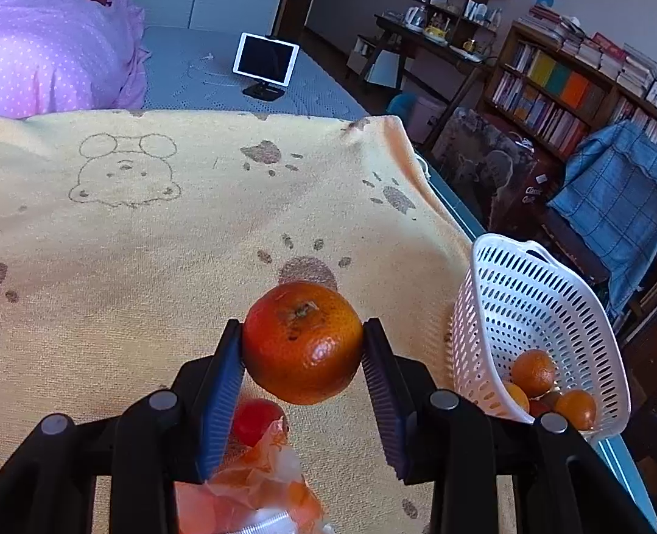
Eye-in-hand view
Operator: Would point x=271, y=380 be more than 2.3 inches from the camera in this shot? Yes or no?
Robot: Yes.
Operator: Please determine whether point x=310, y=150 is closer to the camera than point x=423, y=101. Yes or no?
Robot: Yes.
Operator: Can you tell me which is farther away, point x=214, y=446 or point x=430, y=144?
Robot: Point x=430, y=144.
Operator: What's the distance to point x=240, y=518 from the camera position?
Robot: Approx. 4.8 inches.
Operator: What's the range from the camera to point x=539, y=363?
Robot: Approx. 9.5 inches.
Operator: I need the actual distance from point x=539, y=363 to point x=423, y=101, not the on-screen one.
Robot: Approx. 105.0 inches.
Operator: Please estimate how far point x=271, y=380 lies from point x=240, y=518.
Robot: Approx. 2.8 inches.
